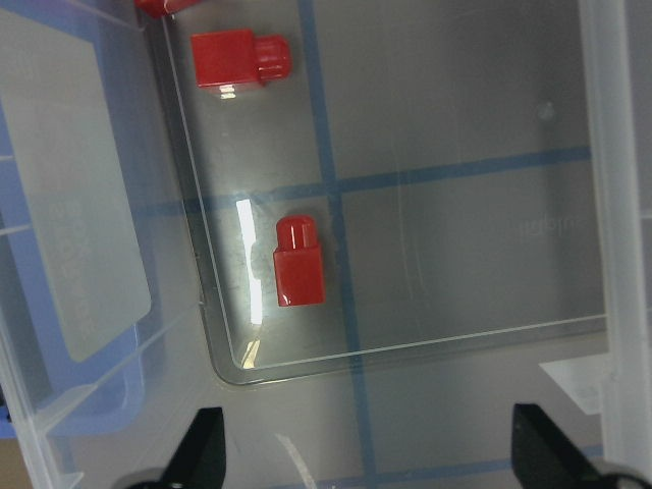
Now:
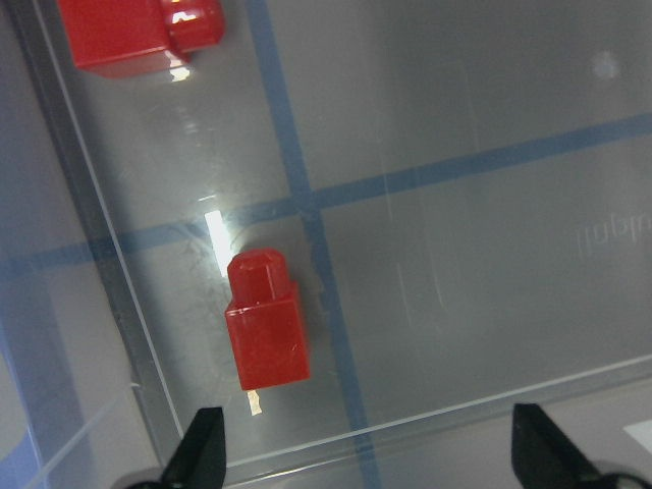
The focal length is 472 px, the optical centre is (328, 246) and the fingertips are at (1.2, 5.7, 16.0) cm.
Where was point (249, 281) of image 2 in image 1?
[289, 234]
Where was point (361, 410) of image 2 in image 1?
[356, 337]
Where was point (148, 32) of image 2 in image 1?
[244, 67]
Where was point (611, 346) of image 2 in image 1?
[540, 309]
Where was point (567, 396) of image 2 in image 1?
[506, 344]
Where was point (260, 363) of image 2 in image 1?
[293, 287]
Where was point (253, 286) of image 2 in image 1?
[292, 238]
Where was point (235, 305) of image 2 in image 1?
[279, 249]
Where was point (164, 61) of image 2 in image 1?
[250, 87]
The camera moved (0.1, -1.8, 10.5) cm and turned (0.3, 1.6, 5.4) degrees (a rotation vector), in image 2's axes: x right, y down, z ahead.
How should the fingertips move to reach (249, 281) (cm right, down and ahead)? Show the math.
In image 1: (289, 234)
Lens distortion: small
Corrected for the turn = (289, 234) rotated by (-0.3, -1.6, -5.4) degrees = (275, 241)
Parallax in y = 241 − 281 = -40 px
Pixels from centre = 241 − 246 = -5 px
Depth = (focal length × move down − pixels from centre × move ahead) ÷ parallax = (472 × (-1.8) − (-5) × 10.5) ÷ (-40) = (-849.6 − (-52.5)) ÷ (-40) = -797.1 ÷ (-40) = 19.9 cm
Right of the camera = (x − centre x) × depth ÷ focal length = (249 − 328) × 19.9 ÷ 472 = -3.3 cm
Down from the camera = (y − centre y) × depth ÷ focal length = (281 − 246) × 19.9 ÷ 472 = 1.5 cm
From the fingertips = (right, down, depth) − fingertips = (-3.3, 1.5, 19.9) − (1.2, 5.7, 16.0) = (-4.5, -4.2, 3.9) cm
If I closed now, would that point be between the fingertips? no
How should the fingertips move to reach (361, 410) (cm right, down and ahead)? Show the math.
In image 1: (356, 337)
Lens distortion: small
Corrected for the turn = (356, 337) rotated by (-0.3, -1.6, -5.4) degrees = (351, 337)
Parallax in y = 337 − 410 = -73 px
Pixels from centre = 337 − 246 = 91 px
Depth = (focal length × move down − pixels from centre × move ahead) ÷ parallax = (472 × (-1.8) − 91 × 10.5) ÷ (-73) = (-849.6 − 955.5) ÷ (-73) = -1805.1 ÷ (-73) = 24.7 cm
Right of the camera = (x − centre x) × depth ÷ focal length = (361 − 328) × 24.7 ÷ 472 = 1.7 cm
Down from the camera = (y − centre y) × depth ÷ focal length = (410 − 246) × 24.7 ÷ 472 = 8.6 cm
From the fingertips = (right, down, depth) − fingertips = (1.7, 8.6, 24.7) − (1.2, 5.7, 16.0) = (0.5, 2.9, 8.7) cm
If I closed now, would that point be between the fingertips? no
